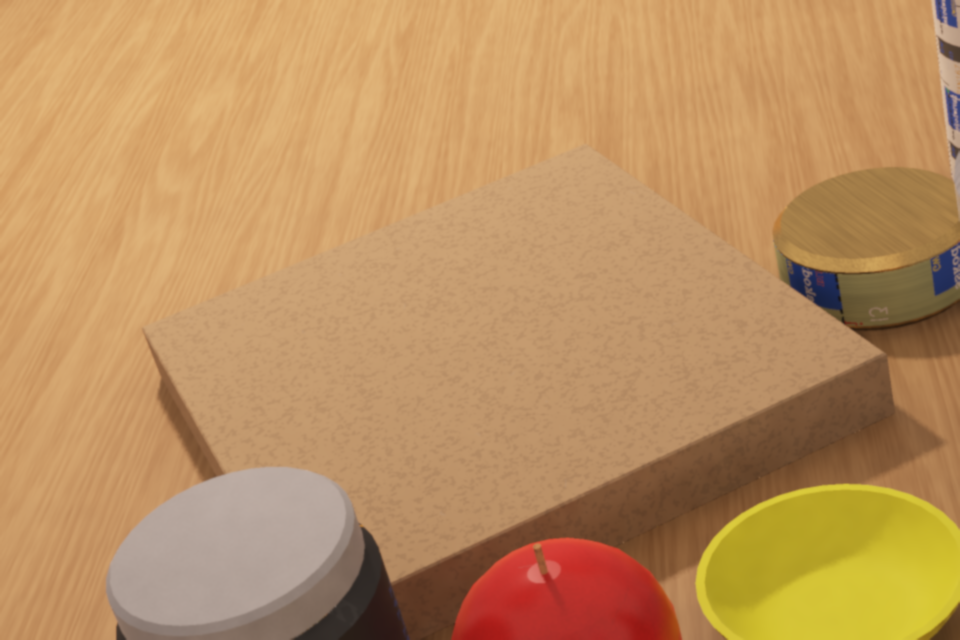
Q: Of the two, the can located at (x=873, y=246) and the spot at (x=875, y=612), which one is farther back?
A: the can located at (x=873, y=246)
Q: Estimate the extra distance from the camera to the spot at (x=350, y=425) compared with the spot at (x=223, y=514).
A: around 18.2 centimetres
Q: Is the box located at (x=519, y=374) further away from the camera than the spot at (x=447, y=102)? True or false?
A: false
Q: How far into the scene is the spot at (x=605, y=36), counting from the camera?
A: around 106.0 centimetres
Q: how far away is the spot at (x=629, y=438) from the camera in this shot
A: around 64.9 centimetres
